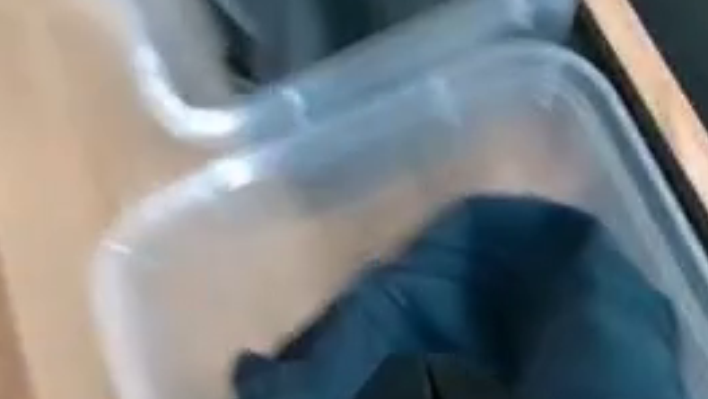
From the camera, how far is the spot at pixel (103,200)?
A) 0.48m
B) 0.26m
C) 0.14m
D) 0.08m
A) 0.48m
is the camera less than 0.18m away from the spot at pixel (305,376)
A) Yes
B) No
B) No
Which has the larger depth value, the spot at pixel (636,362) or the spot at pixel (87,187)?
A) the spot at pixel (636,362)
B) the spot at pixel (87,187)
B) the spot at pixel (87,187)
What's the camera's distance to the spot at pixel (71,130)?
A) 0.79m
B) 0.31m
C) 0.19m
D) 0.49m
D) 0.49m
